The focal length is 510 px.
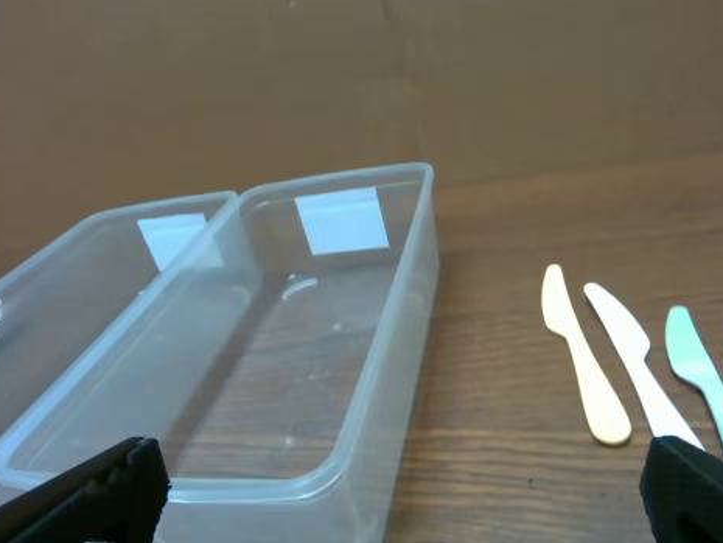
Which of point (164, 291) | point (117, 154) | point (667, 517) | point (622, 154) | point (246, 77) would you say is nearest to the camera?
point (667, 517)

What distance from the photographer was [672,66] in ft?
1.63

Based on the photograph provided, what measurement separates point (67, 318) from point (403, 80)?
428 mm

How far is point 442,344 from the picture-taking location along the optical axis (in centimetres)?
38.4

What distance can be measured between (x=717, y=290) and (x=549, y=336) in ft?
0.42

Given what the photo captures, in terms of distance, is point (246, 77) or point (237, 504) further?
point (246, 77)

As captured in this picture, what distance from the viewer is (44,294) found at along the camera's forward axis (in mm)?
490

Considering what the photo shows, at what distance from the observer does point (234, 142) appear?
2.158 ft

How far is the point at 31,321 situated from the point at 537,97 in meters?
0.55

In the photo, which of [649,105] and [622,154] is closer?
[649,105]

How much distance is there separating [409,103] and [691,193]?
31.1 centimetres

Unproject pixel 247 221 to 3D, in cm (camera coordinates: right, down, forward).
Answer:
(-10.6, -4.7, 48.6)

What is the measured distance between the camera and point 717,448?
0.835 ft

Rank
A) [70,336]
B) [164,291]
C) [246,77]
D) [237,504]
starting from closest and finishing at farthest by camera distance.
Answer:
[237,504], [164,291], [70,336], [246,77]

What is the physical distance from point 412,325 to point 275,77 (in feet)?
1.28

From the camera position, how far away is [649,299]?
0.36 meters

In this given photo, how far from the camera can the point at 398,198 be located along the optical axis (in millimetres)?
452

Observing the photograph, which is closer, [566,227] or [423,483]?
[423,483]

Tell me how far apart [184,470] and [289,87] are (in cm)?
43.2

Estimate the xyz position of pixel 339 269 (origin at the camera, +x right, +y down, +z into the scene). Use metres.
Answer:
(-0.021, -0.002, 0.512)

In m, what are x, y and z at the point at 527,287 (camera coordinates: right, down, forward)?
(0.140, 0.013, 0.416)

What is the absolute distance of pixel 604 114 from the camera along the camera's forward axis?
1.768ft

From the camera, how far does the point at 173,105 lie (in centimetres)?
64.6
